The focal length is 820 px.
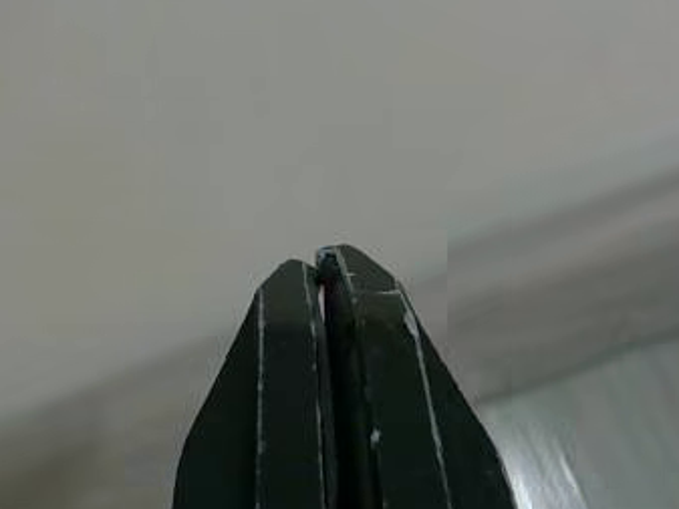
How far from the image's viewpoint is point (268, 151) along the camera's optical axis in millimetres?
365

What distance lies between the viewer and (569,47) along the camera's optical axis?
39.3 cm

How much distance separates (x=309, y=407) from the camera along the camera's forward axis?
0.078m

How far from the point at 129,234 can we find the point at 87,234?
19 millimetres

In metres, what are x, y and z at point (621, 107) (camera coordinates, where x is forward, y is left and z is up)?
(0.380, -0.128, 0.067)

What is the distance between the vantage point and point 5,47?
0.384 metres

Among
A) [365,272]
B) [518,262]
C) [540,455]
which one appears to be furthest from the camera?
[540,455]

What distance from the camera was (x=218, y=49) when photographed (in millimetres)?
386

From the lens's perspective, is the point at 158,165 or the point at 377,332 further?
the point at 158,165

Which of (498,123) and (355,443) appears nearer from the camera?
(355,443)

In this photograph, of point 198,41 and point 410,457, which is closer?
point 410,457

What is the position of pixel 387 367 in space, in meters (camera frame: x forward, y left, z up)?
(0.081, -0.005, -0.011)

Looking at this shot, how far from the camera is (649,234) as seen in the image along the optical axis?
380mm

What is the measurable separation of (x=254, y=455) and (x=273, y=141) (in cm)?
30.2

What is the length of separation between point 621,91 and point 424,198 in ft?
0.357

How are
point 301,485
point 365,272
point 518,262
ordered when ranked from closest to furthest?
point 301,485 < point 365,272 < point 518,262

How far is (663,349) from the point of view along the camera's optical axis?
2.658 feet

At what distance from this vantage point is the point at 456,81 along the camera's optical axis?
0.382 m

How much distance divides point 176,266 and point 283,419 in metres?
0.275

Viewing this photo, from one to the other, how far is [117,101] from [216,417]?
1.053 ft

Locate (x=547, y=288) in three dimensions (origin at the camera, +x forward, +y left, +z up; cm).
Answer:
(38.4, -9.4, -1.5)

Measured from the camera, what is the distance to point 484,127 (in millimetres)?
372

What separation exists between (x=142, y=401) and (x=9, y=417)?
0.053m
